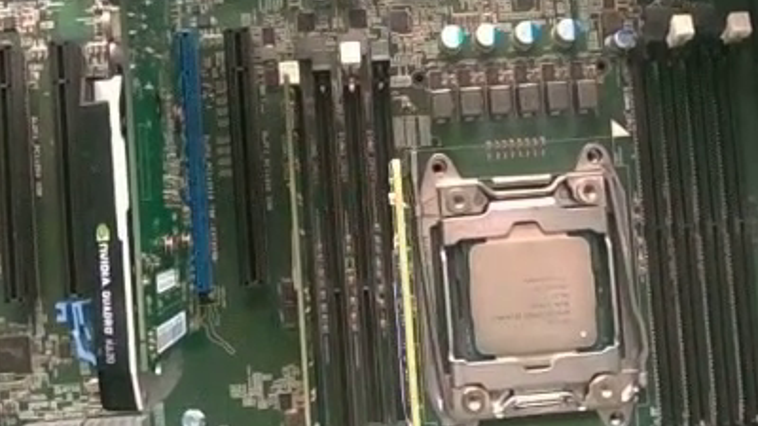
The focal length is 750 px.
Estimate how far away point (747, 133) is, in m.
0.273
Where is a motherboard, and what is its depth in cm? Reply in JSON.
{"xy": [209, 175], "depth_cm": 26.7}
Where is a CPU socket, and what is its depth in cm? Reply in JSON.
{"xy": [523, 279], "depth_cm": 26.1}
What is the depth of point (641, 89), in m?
0.269
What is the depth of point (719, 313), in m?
0.266
